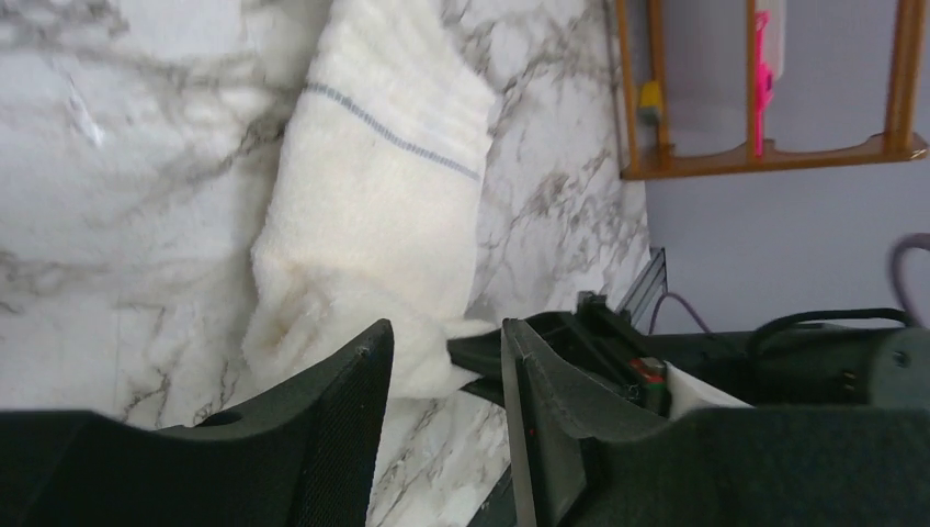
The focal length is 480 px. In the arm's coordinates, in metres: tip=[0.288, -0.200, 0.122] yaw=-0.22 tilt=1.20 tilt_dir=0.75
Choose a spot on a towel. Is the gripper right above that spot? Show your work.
Towel: at (366, 247)
Spot straight below the gripper: (268, 313)
Gap right in the image ≈ 0.056 m
Gap up in the image ≈ 0.031 m
Image right, in the arm's axes = (cos(yaw), sin(yaw)) = (cos(-0.22), sin(-0.22)) = (0.976, -0.218)
Image up, in the arm's axes = (-sin(yaw), cos(yaw)) = (0.218, 0.976)
Move = gap right * image right + gap up * image up = 0.056 * (0.976, -0.218) + 0.031 * (0.218, 0.976) = (0.061, 0.018) m
Target = tip + move = (0.288, -0.200) + (0.061, 0.018) = (0.349, -0.182) m
Distance to move = sqrt(0.061^2 + 0.018^2) = 0.064 m
Lined up (within 0.02 m)? 0.064 >= 0.02, so no
